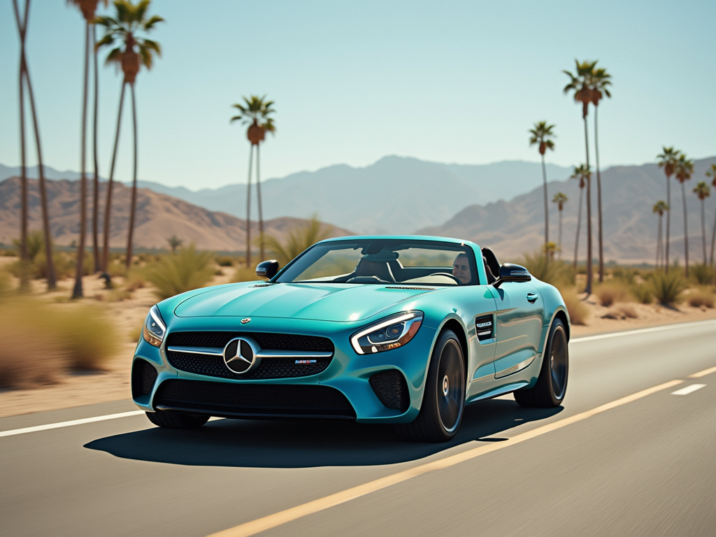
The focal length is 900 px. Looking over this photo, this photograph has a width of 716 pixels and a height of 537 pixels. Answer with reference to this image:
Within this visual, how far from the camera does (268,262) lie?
7.88 meters

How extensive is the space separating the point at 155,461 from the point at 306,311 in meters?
1.38

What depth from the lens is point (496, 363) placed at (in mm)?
7332

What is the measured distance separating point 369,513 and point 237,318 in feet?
6.28

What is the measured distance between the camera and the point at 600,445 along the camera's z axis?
22.2 ft

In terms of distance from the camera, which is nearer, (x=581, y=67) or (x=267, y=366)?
(x=267, y=366)

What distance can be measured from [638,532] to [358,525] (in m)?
1.37

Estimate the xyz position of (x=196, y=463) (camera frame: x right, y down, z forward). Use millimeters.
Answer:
(-1018, 1235, 5707)

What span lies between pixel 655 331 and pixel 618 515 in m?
18.8

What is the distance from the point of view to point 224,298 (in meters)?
6.52

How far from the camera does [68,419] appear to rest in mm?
7543

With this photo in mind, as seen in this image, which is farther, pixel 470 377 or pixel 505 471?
pixel 470 377

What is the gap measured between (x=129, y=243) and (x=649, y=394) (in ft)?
123

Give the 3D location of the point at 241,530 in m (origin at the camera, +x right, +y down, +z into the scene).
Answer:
(-0.55, 1.23, 4.25)

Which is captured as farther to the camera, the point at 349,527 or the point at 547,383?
the point at 547,383

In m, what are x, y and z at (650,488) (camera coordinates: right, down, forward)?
(1.75, 1.31, 5.40)

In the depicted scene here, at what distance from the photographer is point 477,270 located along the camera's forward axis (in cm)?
765

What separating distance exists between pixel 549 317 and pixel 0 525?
5673 mm

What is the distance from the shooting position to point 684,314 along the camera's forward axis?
37.5 metres

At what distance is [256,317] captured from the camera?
6.02m

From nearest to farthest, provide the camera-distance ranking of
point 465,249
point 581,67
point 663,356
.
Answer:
point 465,249
point 663,356
point 581,67

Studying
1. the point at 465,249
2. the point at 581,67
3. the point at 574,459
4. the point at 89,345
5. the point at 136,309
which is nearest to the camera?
the point at 574,459

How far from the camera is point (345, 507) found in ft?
15.4
